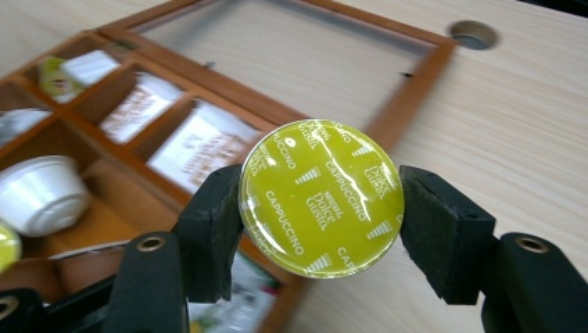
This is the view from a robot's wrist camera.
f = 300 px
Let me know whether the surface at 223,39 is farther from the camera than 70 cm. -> no
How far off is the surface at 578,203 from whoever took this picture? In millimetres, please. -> The depth is 203 mm.
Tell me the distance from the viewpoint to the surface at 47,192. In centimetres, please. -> The camera is 17.7 cm from the surface at 47,192.
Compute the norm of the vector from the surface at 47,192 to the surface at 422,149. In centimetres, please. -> My estimate is 25.3 cm.
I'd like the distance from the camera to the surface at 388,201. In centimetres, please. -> The depth is 8.9 cm.
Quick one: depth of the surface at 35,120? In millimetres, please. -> Somewhere near 203 mm.
